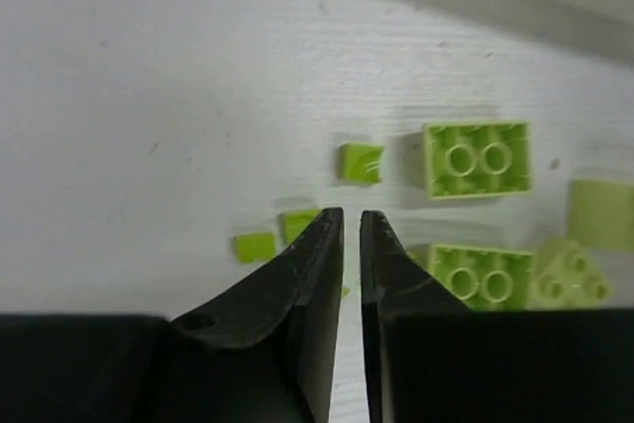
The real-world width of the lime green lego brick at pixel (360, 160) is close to 0.6in.
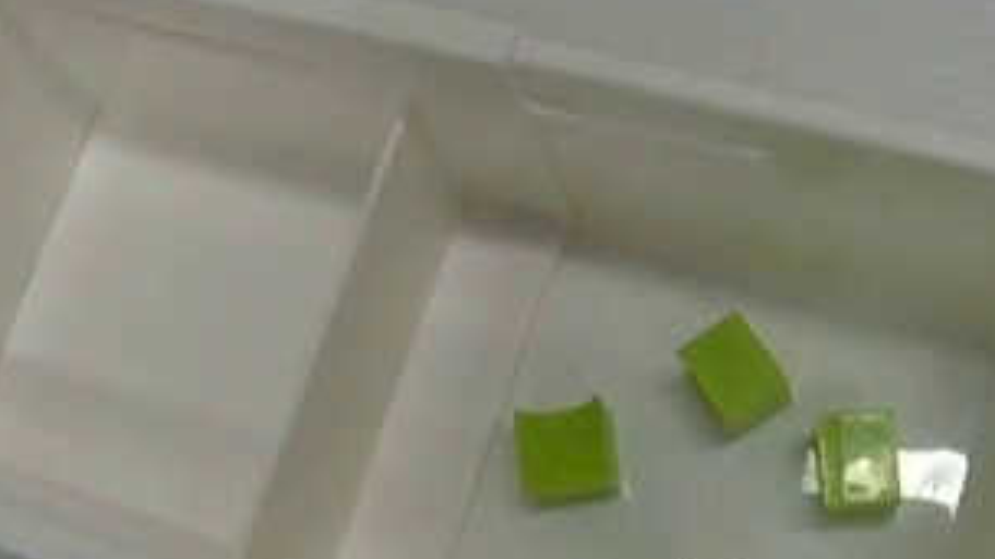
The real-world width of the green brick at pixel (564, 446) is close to 0.7in.
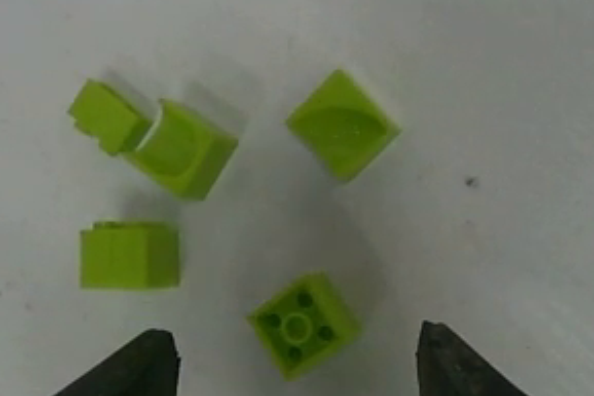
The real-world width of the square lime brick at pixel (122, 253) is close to 0.5in.
